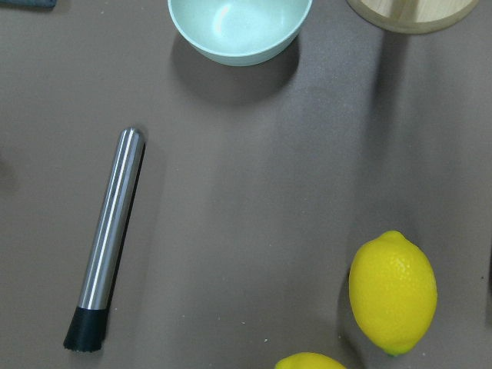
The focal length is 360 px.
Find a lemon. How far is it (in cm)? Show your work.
Pixel: (392, 292)
Edge pixels: (360, 328), (424, 254)
Apparent size = sqrt((424 - 360)**2 + (328 - 254)**2) = 98 px
True size ~ 7.5 cm
Depth = focal length * true size / apparent size = 360 * 7.5 / 98 = 27.6 cm
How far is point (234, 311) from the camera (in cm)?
32.4
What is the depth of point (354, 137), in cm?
34.5
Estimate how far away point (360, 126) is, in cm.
34.6
